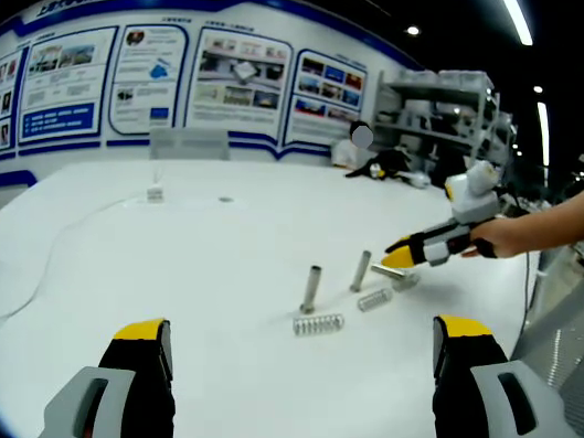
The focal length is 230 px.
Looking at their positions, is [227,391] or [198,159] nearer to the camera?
[227,391]

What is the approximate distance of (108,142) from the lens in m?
1.575

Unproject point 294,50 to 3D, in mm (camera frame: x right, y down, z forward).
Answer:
(9, -1728, 1948)

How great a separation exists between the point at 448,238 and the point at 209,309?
29.9 centimetres

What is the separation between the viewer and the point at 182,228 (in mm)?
382

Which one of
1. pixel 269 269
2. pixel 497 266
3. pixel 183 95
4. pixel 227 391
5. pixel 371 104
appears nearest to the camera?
pixel 227 391

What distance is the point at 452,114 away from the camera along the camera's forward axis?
282.8 centimetres

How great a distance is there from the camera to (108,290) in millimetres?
205

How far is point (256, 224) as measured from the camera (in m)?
0.450

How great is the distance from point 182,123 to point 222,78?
54.9 centimetres

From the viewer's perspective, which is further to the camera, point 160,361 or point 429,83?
point 429,83

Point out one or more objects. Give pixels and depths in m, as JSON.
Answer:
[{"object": "pins", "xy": [312, 287], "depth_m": 0.237}]

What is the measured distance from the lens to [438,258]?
0.853 feet

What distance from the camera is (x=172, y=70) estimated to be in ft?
5.170

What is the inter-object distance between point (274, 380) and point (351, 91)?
287.7 centimetres

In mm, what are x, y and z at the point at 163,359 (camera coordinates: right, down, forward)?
(-52, 57, 72)

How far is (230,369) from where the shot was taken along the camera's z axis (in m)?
0.166

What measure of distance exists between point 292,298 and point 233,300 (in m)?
0.069
